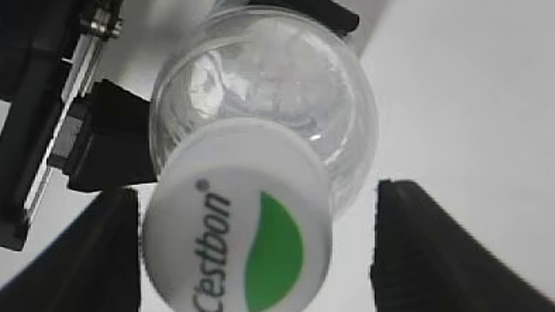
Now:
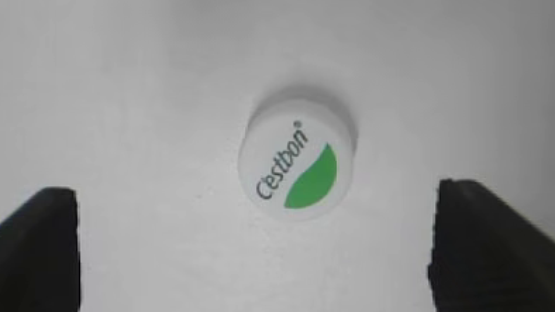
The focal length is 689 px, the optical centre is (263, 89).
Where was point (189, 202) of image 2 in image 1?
out of view
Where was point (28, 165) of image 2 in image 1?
out of view
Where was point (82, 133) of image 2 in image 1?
out of view
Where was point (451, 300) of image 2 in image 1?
on the gripper
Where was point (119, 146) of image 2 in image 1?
out of view
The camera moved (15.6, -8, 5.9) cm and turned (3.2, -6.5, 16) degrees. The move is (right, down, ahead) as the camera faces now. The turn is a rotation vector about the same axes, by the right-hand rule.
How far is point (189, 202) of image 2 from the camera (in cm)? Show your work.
Same point in image 1: out of view, so can't triangulate
Depth ≈ 19.5 cm
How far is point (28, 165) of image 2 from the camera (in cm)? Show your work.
Same point in image 1: out of view, so can't triangulate
Depth ≈ 19.8 cm
